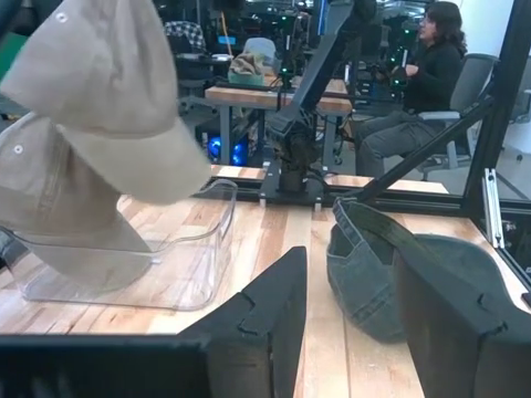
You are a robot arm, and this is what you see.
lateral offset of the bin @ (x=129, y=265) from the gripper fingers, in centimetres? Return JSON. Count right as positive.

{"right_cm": -22.6}

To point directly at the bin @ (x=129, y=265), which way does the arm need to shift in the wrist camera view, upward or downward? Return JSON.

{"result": "down"}

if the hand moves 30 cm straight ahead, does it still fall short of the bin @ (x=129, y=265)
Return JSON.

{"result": false}

